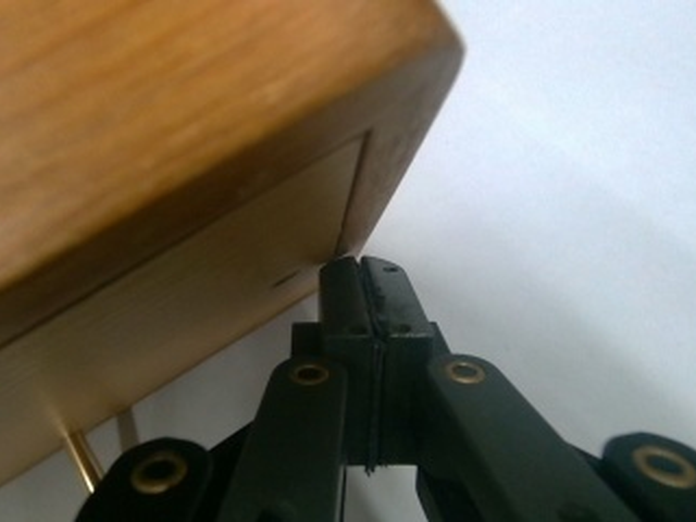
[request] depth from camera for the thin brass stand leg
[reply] 13.1 centimetres
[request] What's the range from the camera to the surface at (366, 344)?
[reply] 7.4 centimetres
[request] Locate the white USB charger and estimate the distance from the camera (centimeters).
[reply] can't see any white USB charger
